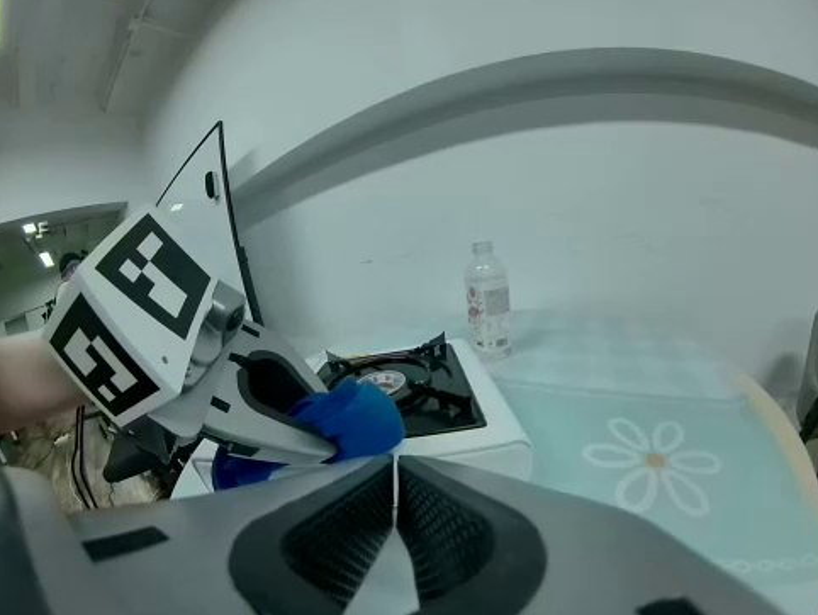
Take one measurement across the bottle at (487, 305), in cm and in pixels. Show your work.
Physical size ≈ 22.9 cm
Edges: (487, 242), (487, 359)
Size in pixels = 359 - 242 = 117 px
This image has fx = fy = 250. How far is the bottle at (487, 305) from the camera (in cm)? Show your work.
Distance = focal length * physical size / size in pixels = 250 * 22.9 / 117 = 48.9 cm
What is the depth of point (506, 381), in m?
0.42
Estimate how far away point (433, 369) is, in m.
0.32
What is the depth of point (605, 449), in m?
0.23
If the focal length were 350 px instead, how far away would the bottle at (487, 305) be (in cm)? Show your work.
Distance = focal length * physical size / size in pixels = 350 * 22.9 / 117 = 68.5 cm
